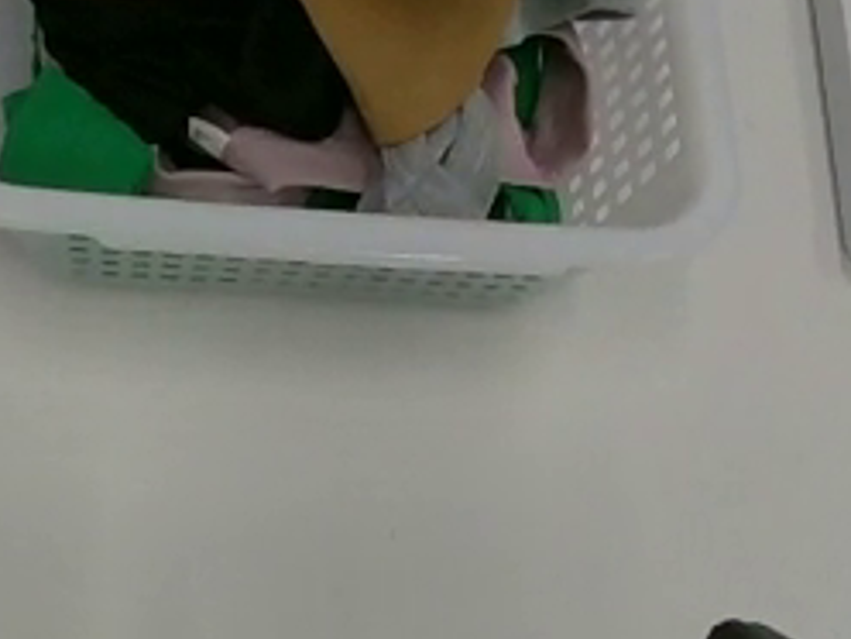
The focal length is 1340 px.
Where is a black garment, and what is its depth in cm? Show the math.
Pixel: (238, 49)
Edges: (68, 74), (339, 69)
Size in the image = √((339 - 68)² + (74 - 69)²) = 271 px
Physical size ≈ 8.9 cm
Distance = focal length × physical size / size in the image = 1340 × 8.9 / 271 = 44.0 cm
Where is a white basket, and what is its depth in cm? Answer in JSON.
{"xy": [650, 197], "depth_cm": 45.5}
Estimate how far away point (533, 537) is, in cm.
48.6
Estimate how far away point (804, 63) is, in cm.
59.4
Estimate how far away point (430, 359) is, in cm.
50.7
